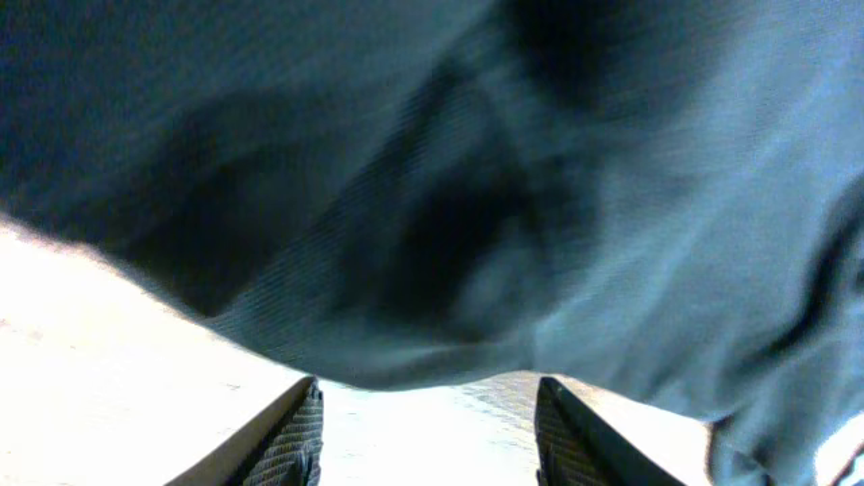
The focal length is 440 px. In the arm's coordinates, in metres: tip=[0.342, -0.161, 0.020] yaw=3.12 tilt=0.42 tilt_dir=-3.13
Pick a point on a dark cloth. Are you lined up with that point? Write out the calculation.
Dark cloth: pixel (446, 203)
Going straight down, the gripper lands at: (382, 319)
Error right in the image ~ 0.020 m
Error up in the image ~ 0.030 m
Image right, in the arm's axes = (cos(yaw), sin(yaw)) = (cos(3.12), sin(3.12)) = (-1.000, 0.022)
Image up, in the arm's axes = (-sin(yaw), cos(yaw)) = (-0.022, -1.000)
Move = error right * image right + error up * image up = 0.020 * (-1.000, 0.022) + 0.030 * (-0.022, -1.000) = (-0.021, -0.030) m
New position = tip + move = (0.342, -0.161) + (-0.021, -0.030) = (0.321, -0.191) m
Length of the move = sqrt((-0.021)**2 + (-0.030)**2) = 0.037 m
Lined up (within 0.02 m)? 0.037 >= 0.02, so no
